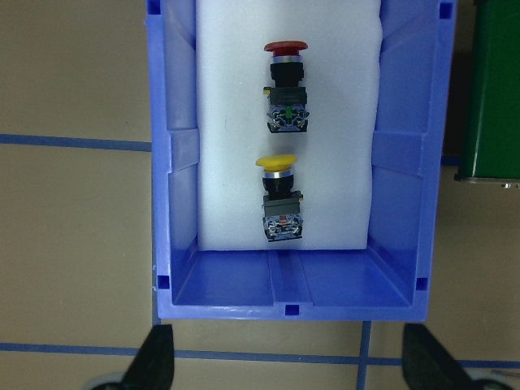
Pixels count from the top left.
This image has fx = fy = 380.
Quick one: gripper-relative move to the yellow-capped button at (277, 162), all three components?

0 inches left, 3 inches up, 7 inches forward

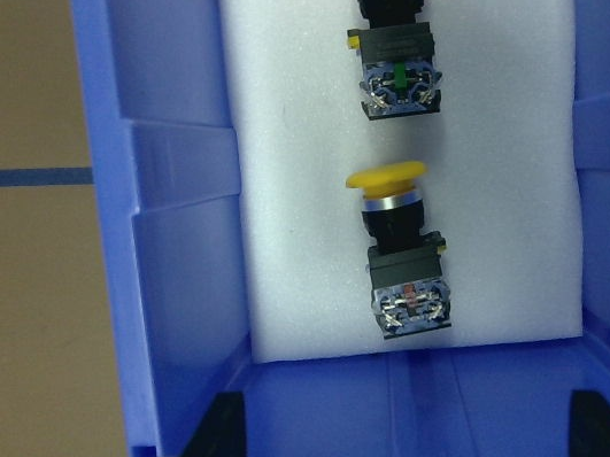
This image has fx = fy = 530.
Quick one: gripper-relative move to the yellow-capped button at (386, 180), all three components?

0 inches left, 2 inches up, 4 inches forward

